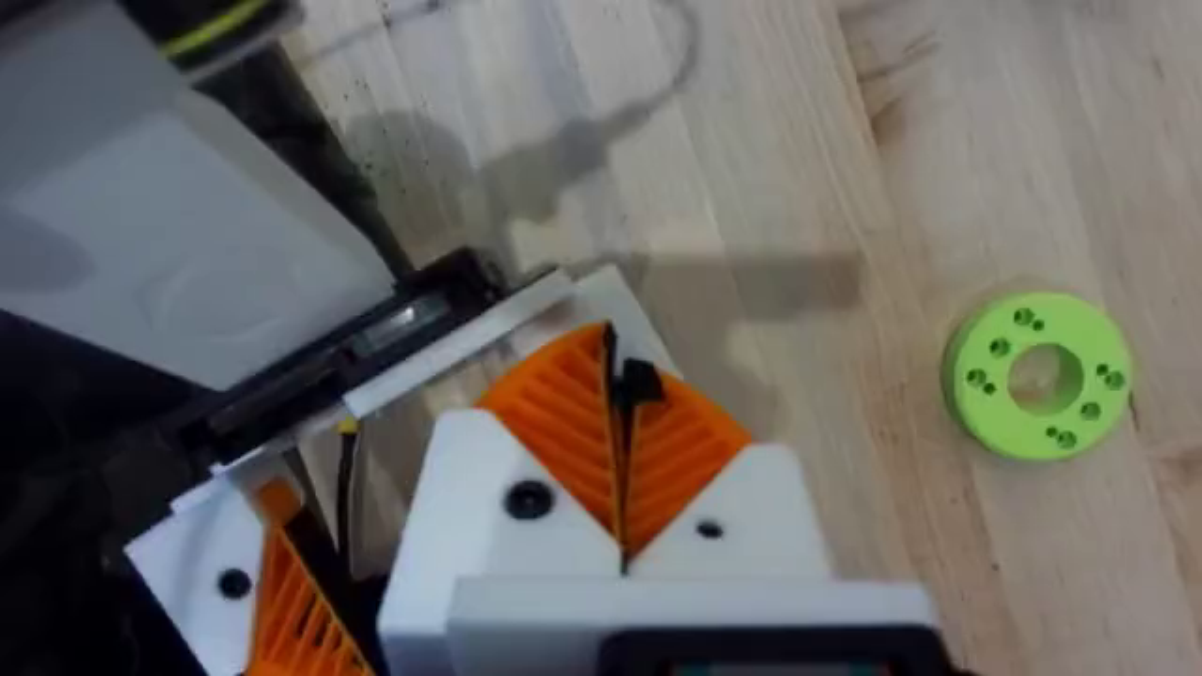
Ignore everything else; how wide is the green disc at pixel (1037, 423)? 9.1 centimeters.
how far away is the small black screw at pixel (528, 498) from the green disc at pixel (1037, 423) 31.7 centimeters.
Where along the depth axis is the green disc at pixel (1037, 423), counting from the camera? 35.3 centimeters.
